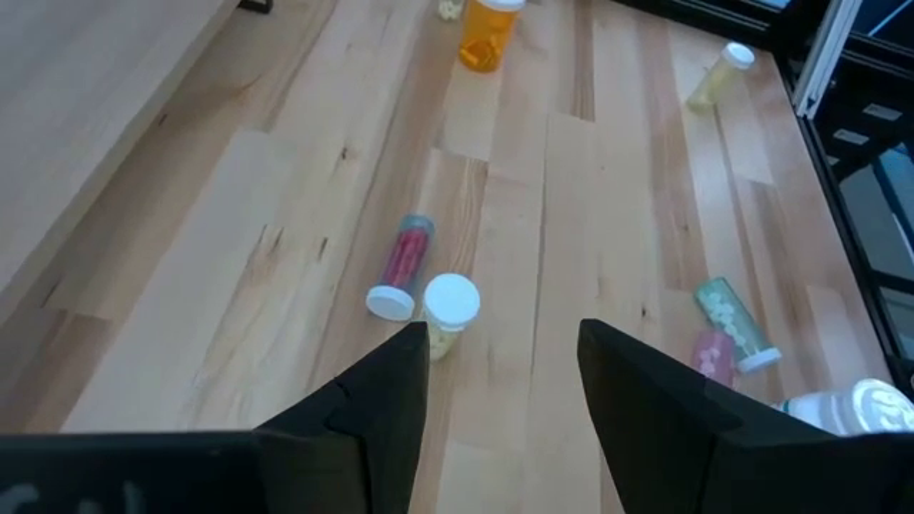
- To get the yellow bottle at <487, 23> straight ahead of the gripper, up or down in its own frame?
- Up.
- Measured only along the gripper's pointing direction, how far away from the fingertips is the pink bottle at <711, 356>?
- 6.3 inches.
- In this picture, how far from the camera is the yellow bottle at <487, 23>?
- 14.3 inches.
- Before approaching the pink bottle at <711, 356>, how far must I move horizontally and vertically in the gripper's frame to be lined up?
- 5.9 inches to the right, 4.0 inches down.
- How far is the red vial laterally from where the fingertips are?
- 2.0 inches to the left.
